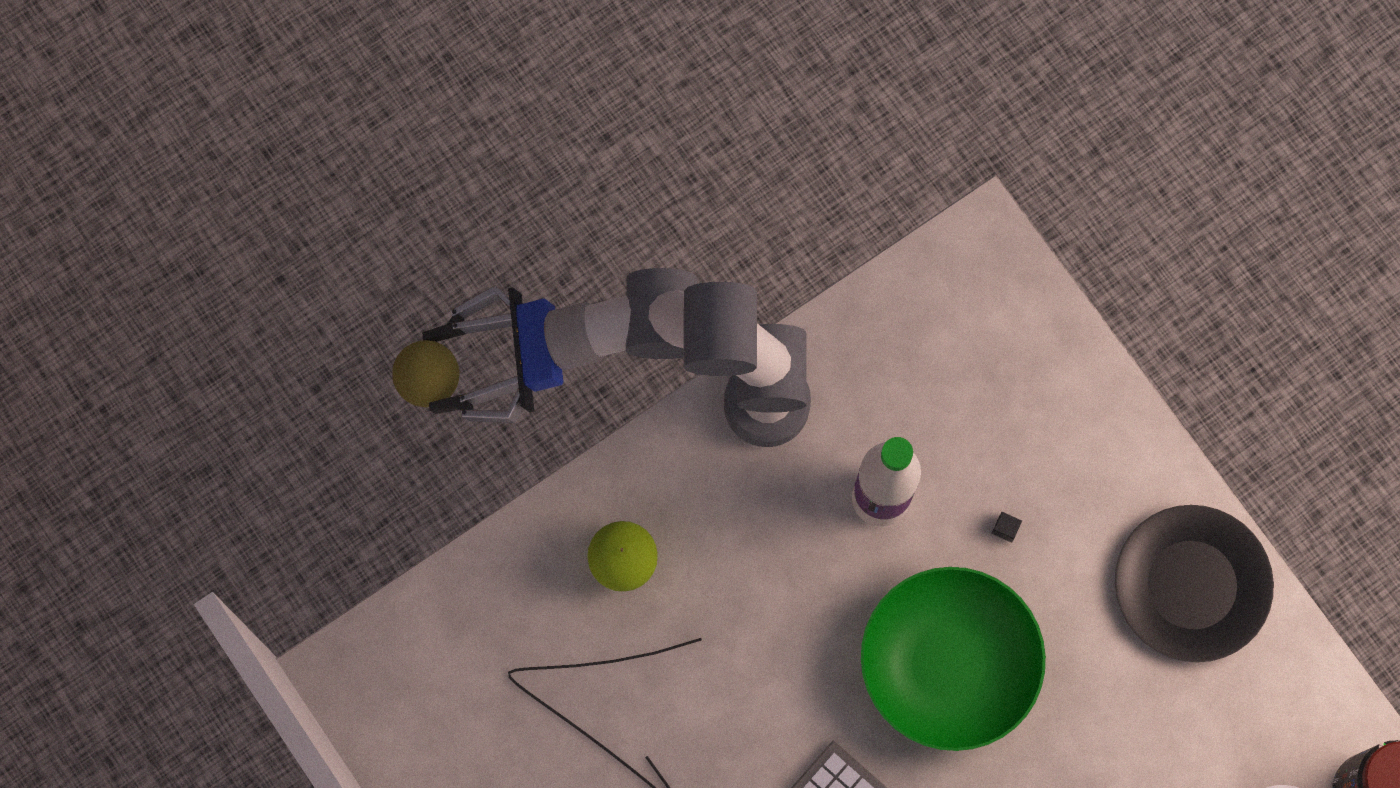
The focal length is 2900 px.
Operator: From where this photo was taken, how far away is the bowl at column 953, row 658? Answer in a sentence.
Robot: Judging by eye, the bowl at column 953, row 658 is 2.96 metres from the camera.
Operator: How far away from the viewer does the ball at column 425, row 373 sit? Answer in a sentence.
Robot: The ball at column 425, row 373 sits 2.85 metres from the camera.
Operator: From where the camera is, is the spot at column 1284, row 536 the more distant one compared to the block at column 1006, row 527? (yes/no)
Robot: yes
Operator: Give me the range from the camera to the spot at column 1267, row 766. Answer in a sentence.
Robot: In this image, the depth of the spot at column 1267, row 766 is roughly 2.94 metres.
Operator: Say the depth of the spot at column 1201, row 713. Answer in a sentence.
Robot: The spot at column 1201, row 713 appears at a camera distance of 2.95 metres.
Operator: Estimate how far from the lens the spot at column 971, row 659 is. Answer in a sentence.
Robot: The spot at column 971, row 659 sits 2.96 metres from the camera.
